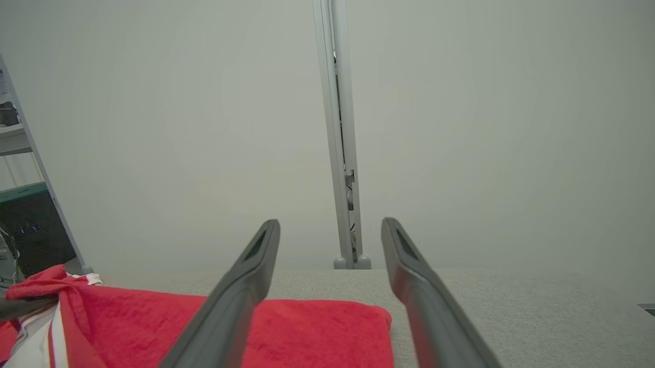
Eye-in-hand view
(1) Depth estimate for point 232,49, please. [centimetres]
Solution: 63.3
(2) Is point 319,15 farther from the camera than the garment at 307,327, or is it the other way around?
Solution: point 319,15
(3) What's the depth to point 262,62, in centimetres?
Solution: 63.4
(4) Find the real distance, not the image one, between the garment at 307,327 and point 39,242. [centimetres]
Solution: 202.1
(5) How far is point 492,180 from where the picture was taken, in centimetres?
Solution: 63.0
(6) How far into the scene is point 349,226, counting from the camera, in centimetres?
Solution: 72.7
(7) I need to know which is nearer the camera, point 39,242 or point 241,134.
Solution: point 241,134
